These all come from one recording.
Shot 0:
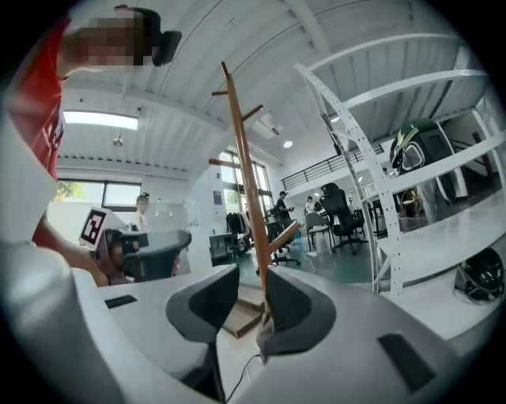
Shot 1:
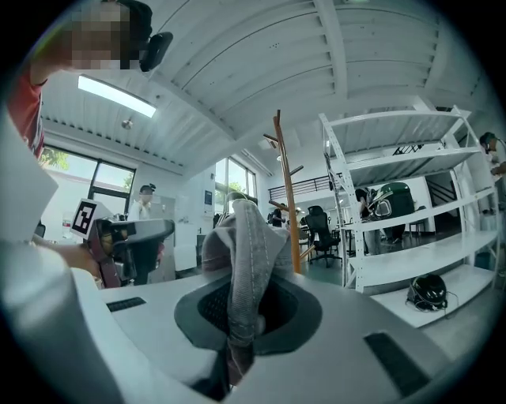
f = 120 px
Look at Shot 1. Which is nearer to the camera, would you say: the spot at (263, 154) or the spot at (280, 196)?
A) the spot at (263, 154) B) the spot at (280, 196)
A) the spot at (263, 154)
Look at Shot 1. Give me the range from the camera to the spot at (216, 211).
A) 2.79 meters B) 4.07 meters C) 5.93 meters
B) 4.07 meters
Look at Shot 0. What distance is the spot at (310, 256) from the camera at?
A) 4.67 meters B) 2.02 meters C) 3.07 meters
B) 2.02 meters
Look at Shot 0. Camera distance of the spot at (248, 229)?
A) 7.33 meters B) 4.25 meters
B) 4.25 meters
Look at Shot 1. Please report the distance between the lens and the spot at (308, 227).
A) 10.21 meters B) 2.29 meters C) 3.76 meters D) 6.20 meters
B) 2.29 meters
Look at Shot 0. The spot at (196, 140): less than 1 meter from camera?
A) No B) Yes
A) No
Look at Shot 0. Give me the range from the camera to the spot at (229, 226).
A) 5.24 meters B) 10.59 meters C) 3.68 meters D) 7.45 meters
C) 3.68 meters
